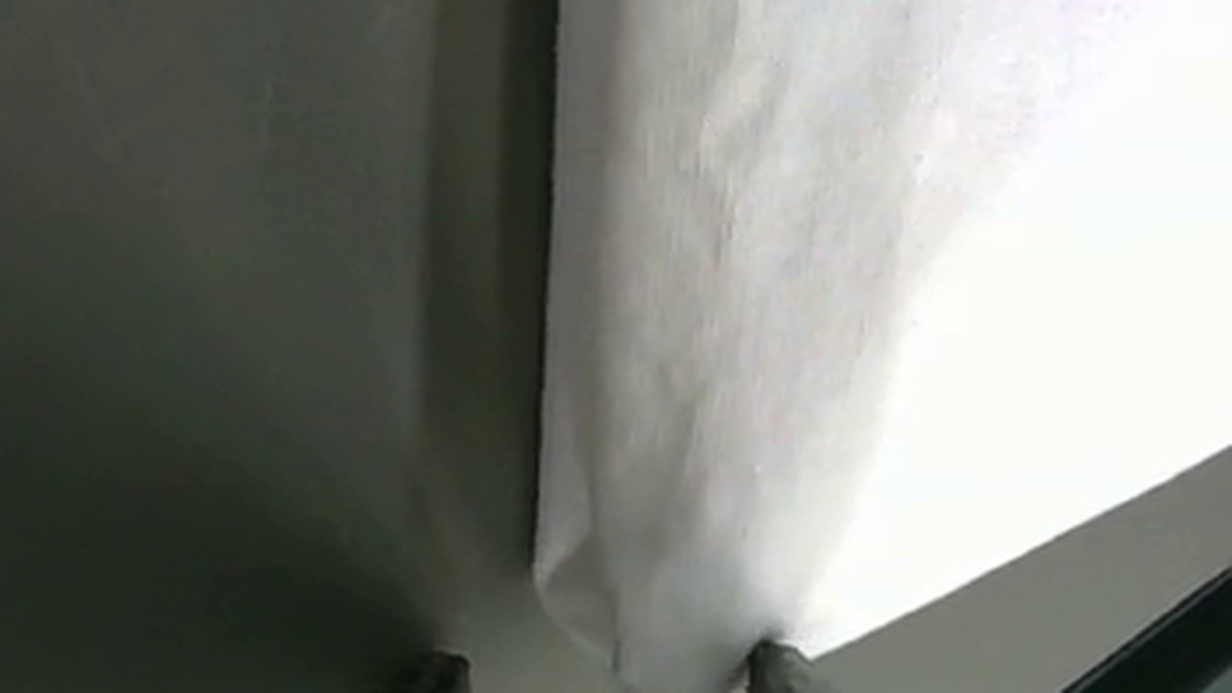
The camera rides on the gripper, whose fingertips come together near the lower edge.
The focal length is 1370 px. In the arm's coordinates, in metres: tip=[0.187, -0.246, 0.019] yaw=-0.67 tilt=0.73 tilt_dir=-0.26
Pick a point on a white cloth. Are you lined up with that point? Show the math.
White cloth: pixel (1107, 36)
Going straight down, the gripper lands at: (600, 678)
Gap right in the image ≈ 0.060 m
Gap up in the image ≈ 0.060 m
Image right, in the arm's axes = (cos(yaw), sin(yaw)) = (cos(-0.67), sin(-0.67)) = (0.784, -0.621)
Image up, in the arm's axes = (-sin(yaw), cos(yaw)) = (0.621, 0.784)
Move = gap right × image right + gap up × image up = 0.060 × (0.784, -0.621) + 0.060 × (0.621, 0.784) = (0.084, 0.010) m
New position = tip + move = (0.187, -0.246) + (0.084, 0.010) = (0.271, -0.236) m
Length of the move = √(0.084² + 0.010²) = 0.085 m
Lined up (within 0.02 m)? 0.085 ≥ 0.02, so no
